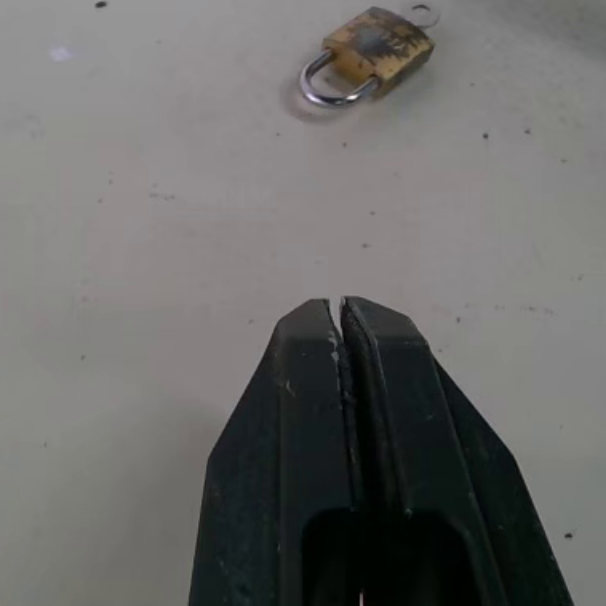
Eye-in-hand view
width of the brass padlock at 378,48? No need to be exact. Spell it out.
Twenty-four millimetres
